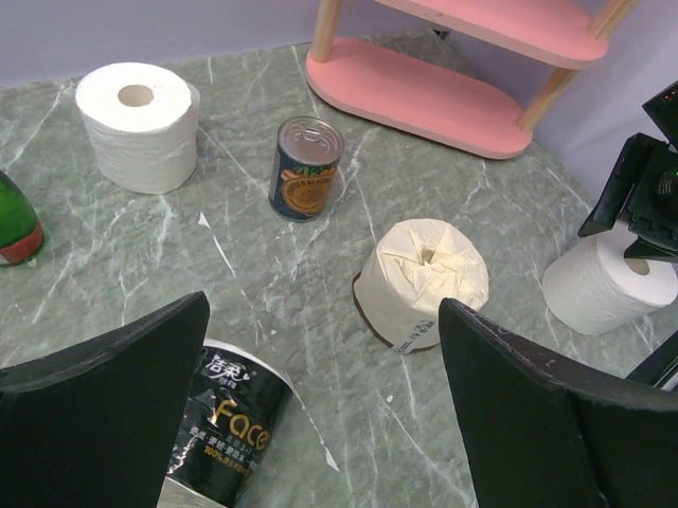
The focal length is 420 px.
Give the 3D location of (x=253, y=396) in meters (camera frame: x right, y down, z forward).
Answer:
(-0.065, 0.108, 0.318)

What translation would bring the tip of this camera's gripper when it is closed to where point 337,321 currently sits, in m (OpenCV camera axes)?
(0.006, 0.055, 0.320)

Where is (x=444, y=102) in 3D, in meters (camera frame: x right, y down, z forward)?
(0.176, -0.255, 0.680)

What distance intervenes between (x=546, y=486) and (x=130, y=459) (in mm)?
90

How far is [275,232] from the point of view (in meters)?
0.509

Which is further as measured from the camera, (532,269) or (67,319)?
(532,269)

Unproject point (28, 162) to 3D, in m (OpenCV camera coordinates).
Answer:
(-0.361, -0.110, 0.479)

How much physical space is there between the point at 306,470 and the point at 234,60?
0.593 metres

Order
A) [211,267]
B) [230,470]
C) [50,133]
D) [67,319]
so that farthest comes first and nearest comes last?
[50,133] → [211,267] → [67,319] → [230,470]

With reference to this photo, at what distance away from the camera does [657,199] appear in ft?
1.268

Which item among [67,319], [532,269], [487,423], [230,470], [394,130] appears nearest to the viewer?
[487,423]

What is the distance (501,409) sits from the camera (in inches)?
3.62

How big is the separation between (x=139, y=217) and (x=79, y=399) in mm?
443

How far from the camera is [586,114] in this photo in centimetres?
70.5

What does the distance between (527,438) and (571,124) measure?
0.800 m

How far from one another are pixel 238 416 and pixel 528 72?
2.501 feet

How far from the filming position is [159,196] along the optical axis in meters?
0.498

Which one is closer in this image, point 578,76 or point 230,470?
point 230,470

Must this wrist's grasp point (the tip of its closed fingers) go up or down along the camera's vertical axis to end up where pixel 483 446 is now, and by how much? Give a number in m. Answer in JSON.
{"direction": "down", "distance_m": 0.030}

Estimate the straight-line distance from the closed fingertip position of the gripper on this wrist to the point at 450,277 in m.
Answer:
0.251

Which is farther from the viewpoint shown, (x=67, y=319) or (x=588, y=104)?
(x=588, y=104)

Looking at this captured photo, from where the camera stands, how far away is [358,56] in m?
0.687

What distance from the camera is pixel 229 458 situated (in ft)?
0.972

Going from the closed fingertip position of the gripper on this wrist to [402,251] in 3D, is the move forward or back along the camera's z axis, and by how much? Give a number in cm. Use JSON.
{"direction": "forward", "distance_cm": 24.8}

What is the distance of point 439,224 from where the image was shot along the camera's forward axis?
16.89 inches

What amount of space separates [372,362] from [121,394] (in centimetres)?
38.1

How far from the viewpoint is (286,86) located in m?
0.652
